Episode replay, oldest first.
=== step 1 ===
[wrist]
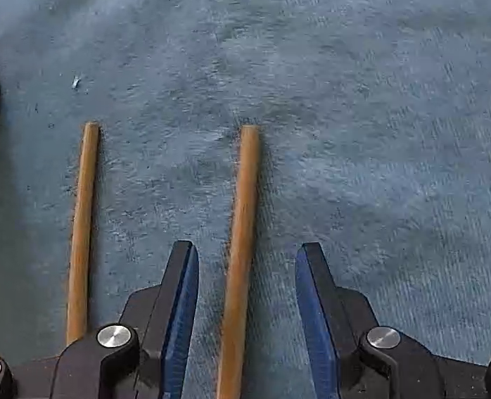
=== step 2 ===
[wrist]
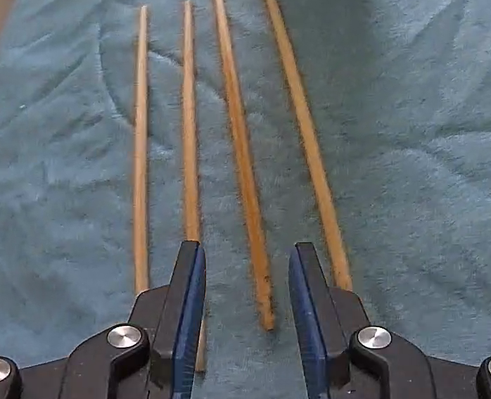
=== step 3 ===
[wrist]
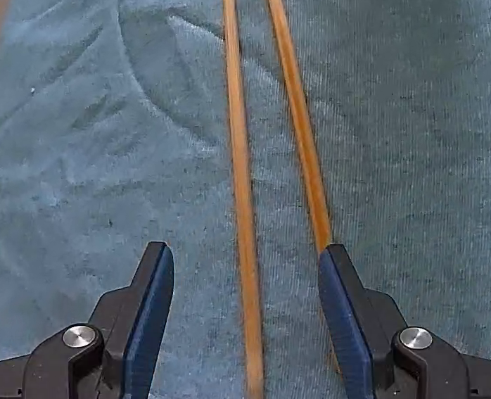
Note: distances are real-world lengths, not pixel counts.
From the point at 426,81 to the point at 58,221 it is 220 millimetres.
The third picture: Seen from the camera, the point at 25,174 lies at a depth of 270 millimetres.
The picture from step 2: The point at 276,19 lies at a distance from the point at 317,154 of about 92 millimetres.
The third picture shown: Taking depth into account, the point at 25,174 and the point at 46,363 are 232 millimetres apart.
